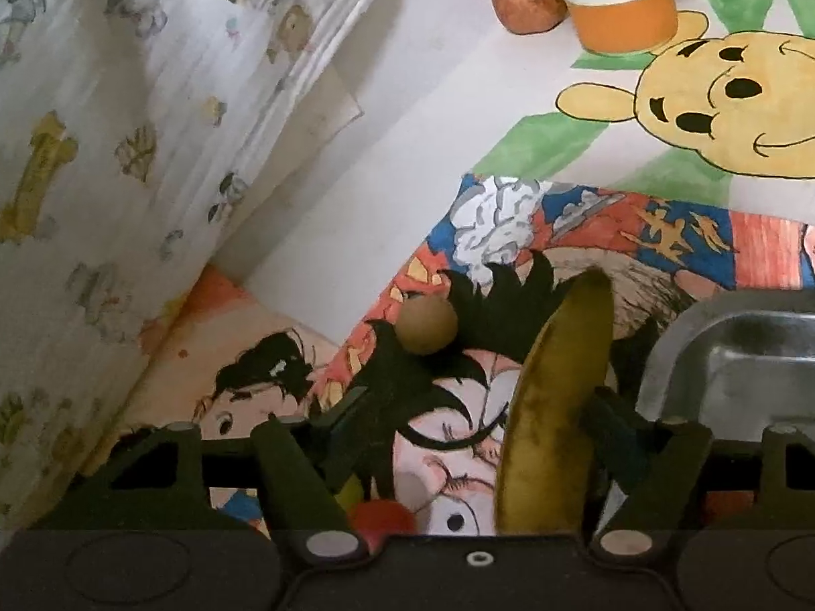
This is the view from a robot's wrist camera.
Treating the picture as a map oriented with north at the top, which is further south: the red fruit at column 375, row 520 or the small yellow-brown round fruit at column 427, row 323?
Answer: the red fruit
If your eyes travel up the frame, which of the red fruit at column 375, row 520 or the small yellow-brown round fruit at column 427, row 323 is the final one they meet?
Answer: the small yellow-brown round fruit
